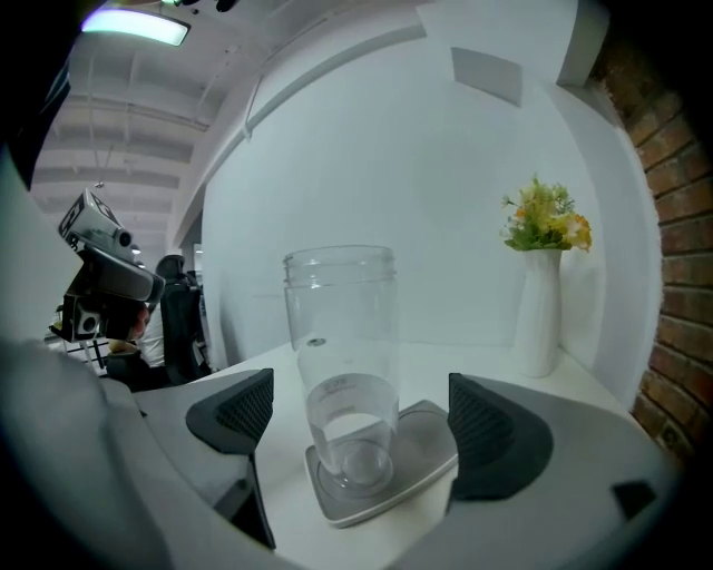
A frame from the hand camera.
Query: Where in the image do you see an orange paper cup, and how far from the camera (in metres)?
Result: Not found.
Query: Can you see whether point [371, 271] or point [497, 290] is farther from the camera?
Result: Point [497, 290].
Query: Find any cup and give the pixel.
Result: [340, 324]
